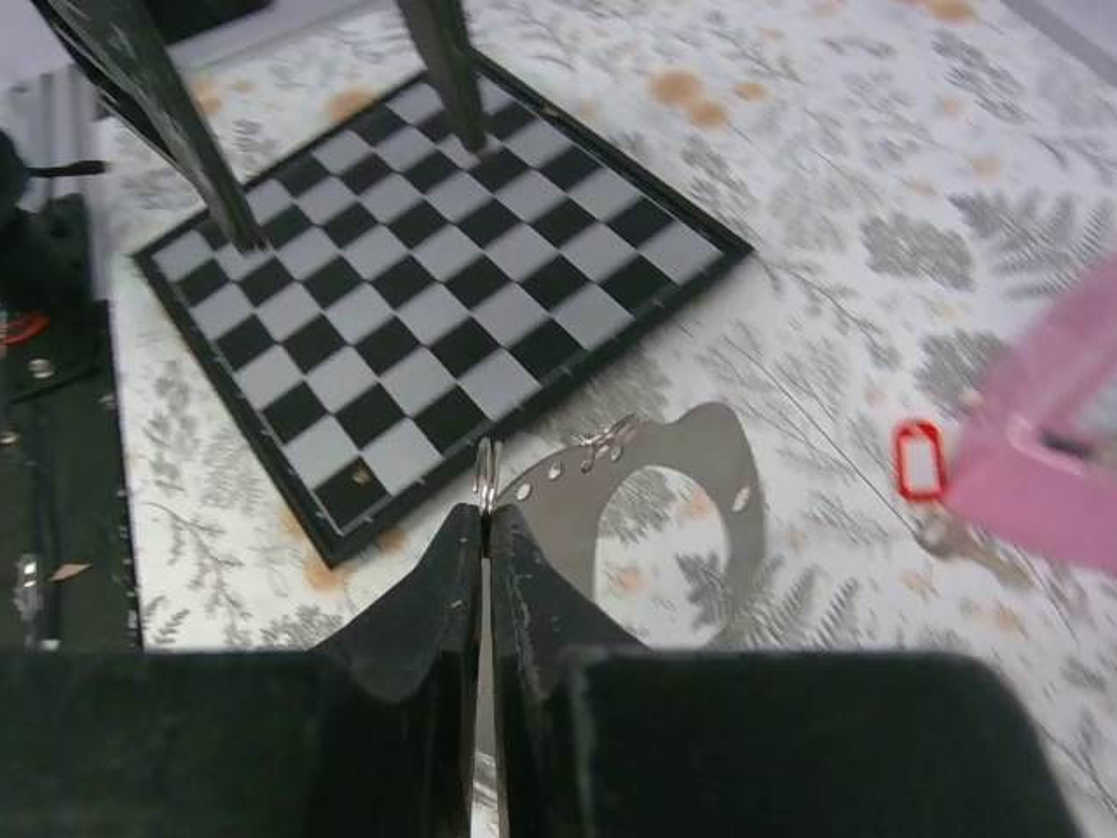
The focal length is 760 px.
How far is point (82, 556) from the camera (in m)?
0.47
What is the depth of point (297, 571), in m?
0.44
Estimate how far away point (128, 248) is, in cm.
59.5
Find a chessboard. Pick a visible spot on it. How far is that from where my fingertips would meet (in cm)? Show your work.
Where the fingertips would meet: pixel (486, 520), depth ≈ 14.9 cm
Chessboard: pixel (465, 274), depth ≈ 49.2 cm
Ahead = object depth - fingertip depth = 49.2 - 14.9 = 34.3 cm
Right of the fingertips ≈ -1.6 cm
Down from the fingertips ≈ -11.8 cm
Total distance = sqrt(ahead^2 + right^2 + down^2) = sqrt(34.3^2 + (-1.6)^2 + (-11.8)^2) = 36.3 cm
